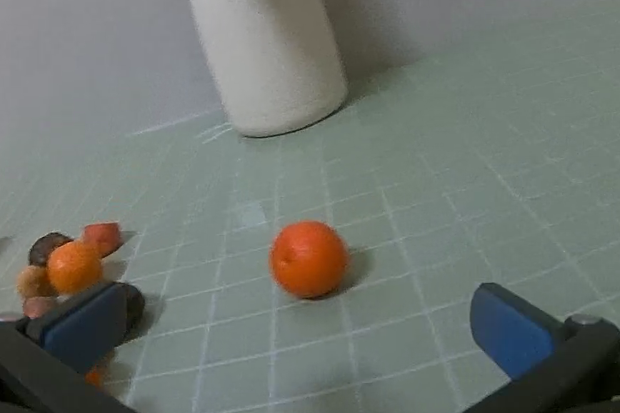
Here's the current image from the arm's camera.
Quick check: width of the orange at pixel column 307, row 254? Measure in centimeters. 3.9 cm
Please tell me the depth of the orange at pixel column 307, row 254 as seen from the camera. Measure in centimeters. 25.2 cm
